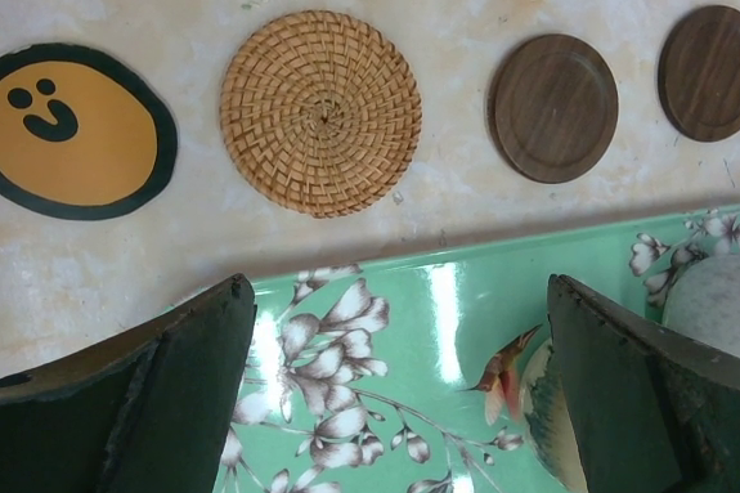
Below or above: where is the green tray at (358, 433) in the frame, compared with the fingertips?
In the frame, the green tray at (358, 433) is below the fingertips.
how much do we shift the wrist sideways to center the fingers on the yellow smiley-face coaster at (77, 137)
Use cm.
15.5 centimeters left.
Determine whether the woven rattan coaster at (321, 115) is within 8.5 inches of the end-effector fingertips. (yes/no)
yes
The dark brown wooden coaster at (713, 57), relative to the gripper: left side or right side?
Right for the dark brown wooden coaster at (713, 57).
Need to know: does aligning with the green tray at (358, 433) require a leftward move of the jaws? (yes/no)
yes
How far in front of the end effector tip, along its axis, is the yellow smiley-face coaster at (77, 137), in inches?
Still 4.0 inches.
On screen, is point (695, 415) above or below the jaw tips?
In the photo, point (695, 415) is below the jaw tips.
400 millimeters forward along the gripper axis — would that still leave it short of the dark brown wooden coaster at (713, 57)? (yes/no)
no
